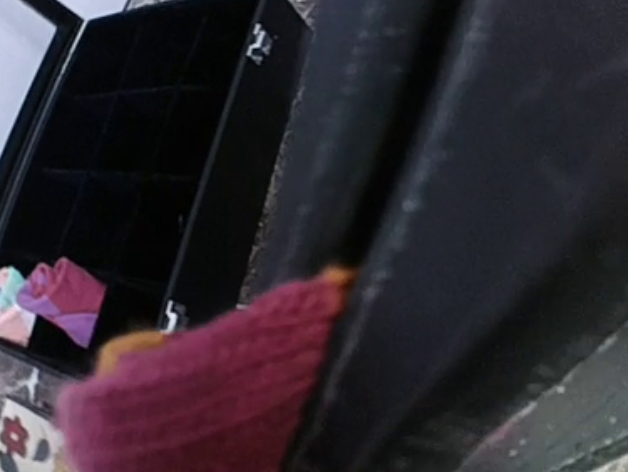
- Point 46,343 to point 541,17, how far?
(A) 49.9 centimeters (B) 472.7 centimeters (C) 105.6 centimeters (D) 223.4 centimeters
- A
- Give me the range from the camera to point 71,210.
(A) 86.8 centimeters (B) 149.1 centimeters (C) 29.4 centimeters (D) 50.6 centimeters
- D
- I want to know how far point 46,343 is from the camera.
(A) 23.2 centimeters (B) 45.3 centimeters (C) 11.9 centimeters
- B
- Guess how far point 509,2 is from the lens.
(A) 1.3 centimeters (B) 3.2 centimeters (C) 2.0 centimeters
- B
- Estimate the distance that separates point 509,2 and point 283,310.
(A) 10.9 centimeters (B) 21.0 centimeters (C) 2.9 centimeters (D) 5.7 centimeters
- C
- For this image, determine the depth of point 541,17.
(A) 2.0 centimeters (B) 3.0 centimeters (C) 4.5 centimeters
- B
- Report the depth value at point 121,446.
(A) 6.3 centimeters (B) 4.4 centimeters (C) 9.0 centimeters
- B
